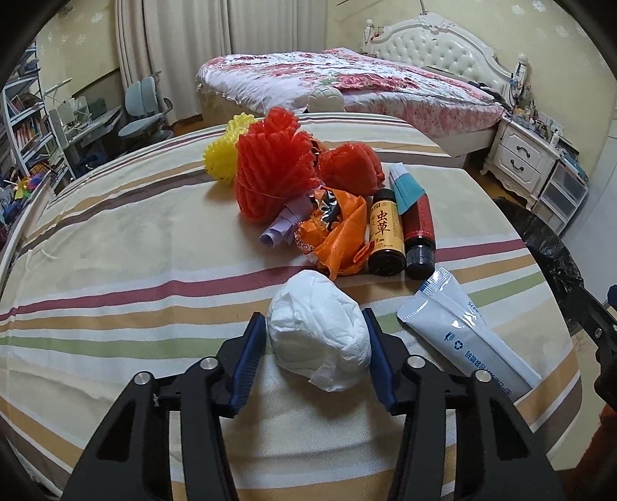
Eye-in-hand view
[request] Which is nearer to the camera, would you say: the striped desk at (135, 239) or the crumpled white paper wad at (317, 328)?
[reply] the crumpled white paper wad
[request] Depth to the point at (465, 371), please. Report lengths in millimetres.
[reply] 95mm
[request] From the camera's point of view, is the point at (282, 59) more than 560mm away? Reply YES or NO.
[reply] YES
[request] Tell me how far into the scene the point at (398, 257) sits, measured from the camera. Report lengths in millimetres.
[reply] 132mm
